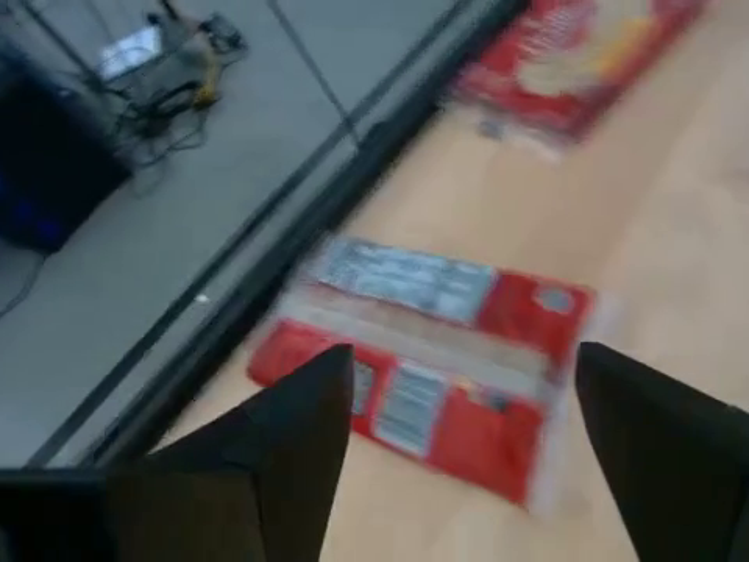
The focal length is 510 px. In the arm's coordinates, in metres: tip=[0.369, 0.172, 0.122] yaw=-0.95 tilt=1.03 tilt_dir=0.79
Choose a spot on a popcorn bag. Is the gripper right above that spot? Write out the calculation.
Popcorn bag: at (461, 328)
Where the gripper would land: (532, 515)
Offset right in the picture ≈ -0.022 m
Offset up in the picture ≈ 0.083 m
Picture right, in the arm's axes = (cos(yaw), sin(yaw)) = (cos(-0.95), sin(-0.95)) = (0.582, -0.813)
Picture up, in the arm's axes = (-sin(yaw), cos(yaw)) = (0.813, 0.582)
Move = offset right × picture right + offset up × picture up = -0.022 × (0.582, -0.813) + 0.083 × (0.813, 0.582) = (0.055, 0.066) m
Goal = tip + move = (0.369, 0.172) + (0.055, 0.066) = (0.424, 0.238) m
Distance to move = √(0.055² + 0.066²) = 0.086 m
Lined up (within 0.02 m)? 0.086 ≥ 0.02, so no
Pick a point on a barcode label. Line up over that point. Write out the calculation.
Barcode label: at (415, 392)
Where the gripper would land: (532, 515)
Offset right in the picture ≈ -0.045 m
Offset up in the picture ≈ 0.053 m
Picture right, in the arm's axes = (cos(yaw), sin(yaw)) = (cos(-0.95), sin(-0.95)) = (0.582, -0.813)
Picture up, in the arm's axes = (-sin(yaw), cos(yaw)) = (0.813, 0.582)
Move = offset right × picture right + offset up × picture up = -0.045 × (0.582, -0.813) + 0.053 × (0.813, 0.582) = (0.017, 0.067) m
Goal = tip + move = (0.369, 0.172) + (0.017, 0.067) = (0.386, 0.239) m
Distance to move = √(0.017² + 0.067²) = 0.069 m
Lined up to begin with (within 0.02 m)? 0.069 ≥ 0.02, so no
